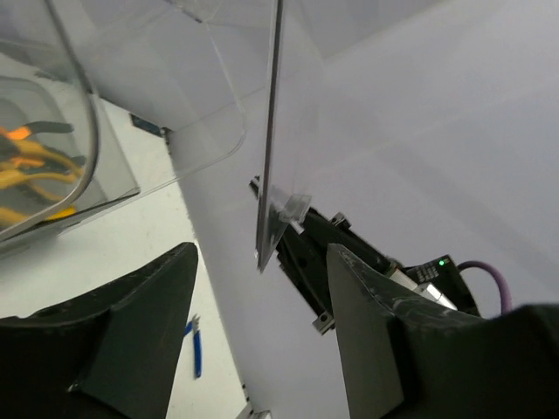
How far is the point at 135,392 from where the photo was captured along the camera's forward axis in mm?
88

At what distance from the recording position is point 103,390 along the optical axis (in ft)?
0.238

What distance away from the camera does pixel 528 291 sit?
66.7 centimetres

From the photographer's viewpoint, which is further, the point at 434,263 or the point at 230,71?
the point at 230,71

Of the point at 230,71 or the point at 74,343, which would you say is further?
the point at 230,71

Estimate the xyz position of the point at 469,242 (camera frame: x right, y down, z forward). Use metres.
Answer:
(0.406, 0.061, 0.703)

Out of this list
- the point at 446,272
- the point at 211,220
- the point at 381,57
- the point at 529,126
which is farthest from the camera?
the point at 211,220

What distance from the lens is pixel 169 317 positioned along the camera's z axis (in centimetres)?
11.3

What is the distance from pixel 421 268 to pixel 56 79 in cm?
45.3

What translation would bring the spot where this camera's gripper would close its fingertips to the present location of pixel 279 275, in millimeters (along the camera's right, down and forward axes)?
(20, 135, 685)

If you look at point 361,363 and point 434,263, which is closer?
point 361,363

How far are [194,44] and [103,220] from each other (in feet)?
1.175

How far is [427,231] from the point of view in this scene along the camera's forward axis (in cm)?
73.0

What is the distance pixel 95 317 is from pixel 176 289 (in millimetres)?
53

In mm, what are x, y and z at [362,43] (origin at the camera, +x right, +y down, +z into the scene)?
(206, -392, 786)

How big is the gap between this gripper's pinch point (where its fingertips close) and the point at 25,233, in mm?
287

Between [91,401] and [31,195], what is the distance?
0.309 meters

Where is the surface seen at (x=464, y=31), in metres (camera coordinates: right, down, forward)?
(0.406, -0.385, 0.720)

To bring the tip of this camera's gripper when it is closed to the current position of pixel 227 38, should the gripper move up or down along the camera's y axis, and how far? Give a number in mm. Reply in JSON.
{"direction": "up", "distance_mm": 346}

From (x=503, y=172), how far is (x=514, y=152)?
4.4cm

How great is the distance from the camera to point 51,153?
1.138 ft

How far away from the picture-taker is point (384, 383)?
2.82 inches

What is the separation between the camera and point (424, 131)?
73.8cm

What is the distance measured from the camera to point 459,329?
4.3 centimetres

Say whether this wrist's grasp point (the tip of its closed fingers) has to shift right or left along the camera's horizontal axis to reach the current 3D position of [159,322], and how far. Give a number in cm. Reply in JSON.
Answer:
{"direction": "left", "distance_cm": 3.0}

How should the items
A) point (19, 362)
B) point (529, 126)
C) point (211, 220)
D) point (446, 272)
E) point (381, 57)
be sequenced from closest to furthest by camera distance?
point (19, 362)
point (446, 272)
point (529, 126)
point (381, 57)
point (211, 220)

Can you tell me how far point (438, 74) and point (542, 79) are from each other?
0.628 feet
